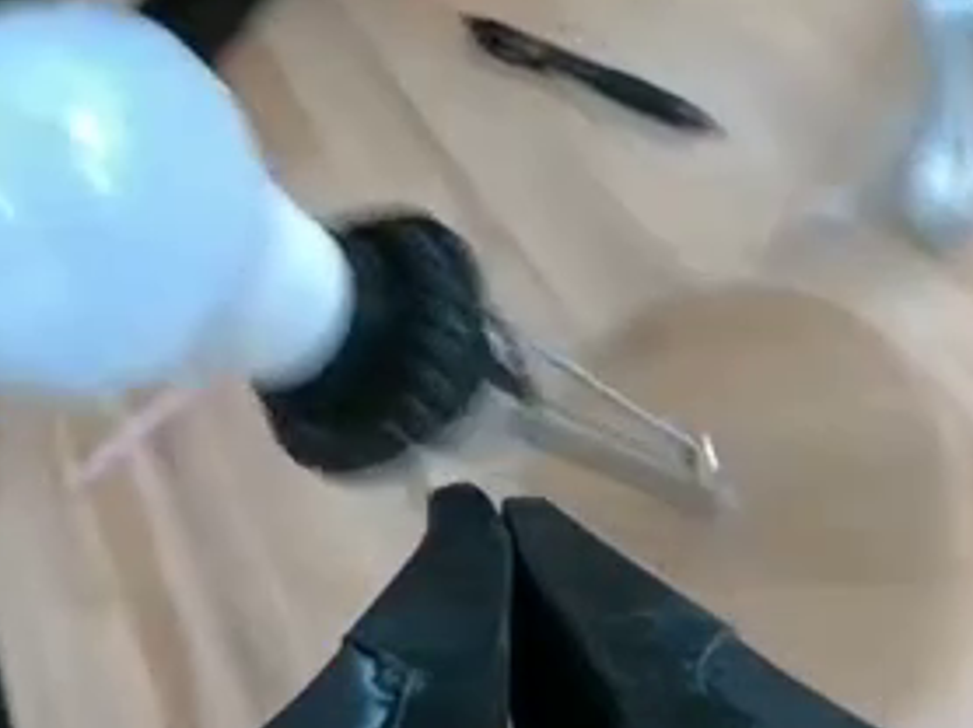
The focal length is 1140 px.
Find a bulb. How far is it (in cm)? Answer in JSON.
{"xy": [92, 253], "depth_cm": 14.8}
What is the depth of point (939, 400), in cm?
30.8
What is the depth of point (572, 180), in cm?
43.6
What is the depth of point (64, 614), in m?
0.547
